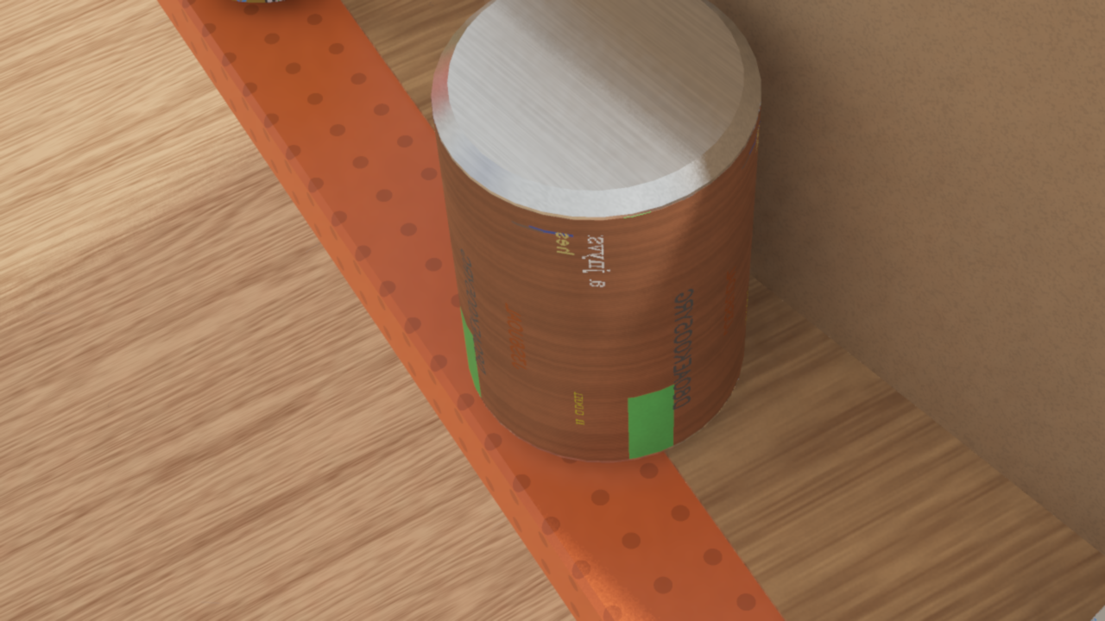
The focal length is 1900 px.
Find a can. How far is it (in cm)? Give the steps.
Location: (600, 216)
Opposite edges: (449, 231), (752, 231)
Size in pixels = 752 - 449 = 303 px
Real size: about 7.1 cm
Depth = focal length * real size / size in pixels = 1900 * 7.1 / 303 = 44.5 cm
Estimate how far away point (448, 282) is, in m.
0.531
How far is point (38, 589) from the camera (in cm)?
144.7
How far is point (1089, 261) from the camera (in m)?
0.405
